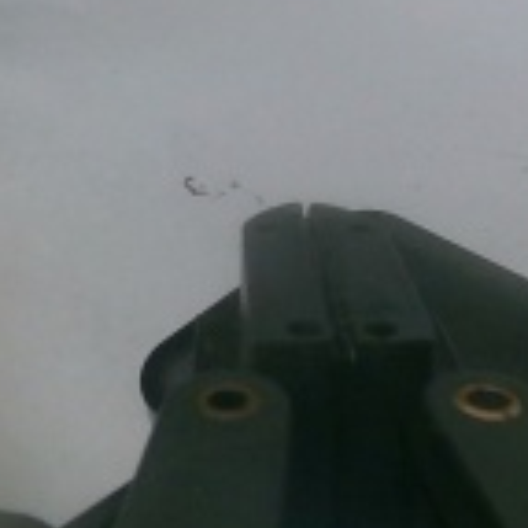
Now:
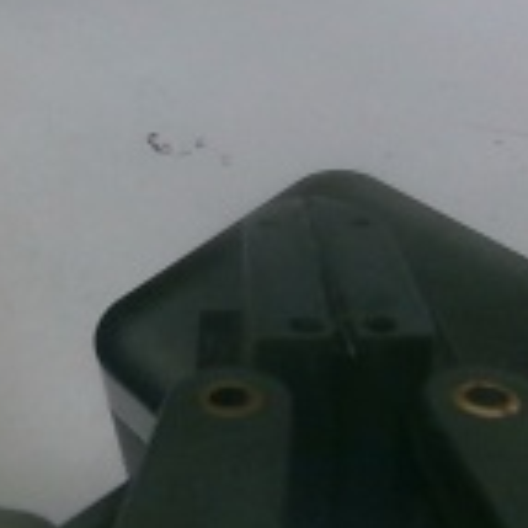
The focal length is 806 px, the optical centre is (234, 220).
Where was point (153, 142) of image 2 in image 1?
[189, 185]
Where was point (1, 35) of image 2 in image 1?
[41, 87]
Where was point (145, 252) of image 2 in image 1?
[185, 292]
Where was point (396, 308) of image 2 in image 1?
on the gripper
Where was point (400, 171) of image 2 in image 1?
[429, 202]
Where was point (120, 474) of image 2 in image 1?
hidden
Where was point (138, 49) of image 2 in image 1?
[171, 95]
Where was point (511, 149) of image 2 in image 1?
out of view
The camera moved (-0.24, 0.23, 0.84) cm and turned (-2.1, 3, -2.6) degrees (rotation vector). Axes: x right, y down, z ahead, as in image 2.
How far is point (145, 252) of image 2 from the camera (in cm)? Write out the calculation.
Same point in image 1: (185, 292)
Lens distortion: small
Without the rotation = (185, 292) rotated by (2.1, -3, 2.6) degrees = (140, 259)
Parallax in y = 259 − 252 = 7 px, too small to triangulate
Depth by eye ≈ 21.5 cm
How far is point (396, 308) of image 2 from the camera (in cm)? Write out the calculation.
Same point in image 1: it moves with the camera, so can't triangulate
Depth by eye ≈ 8.1 cm
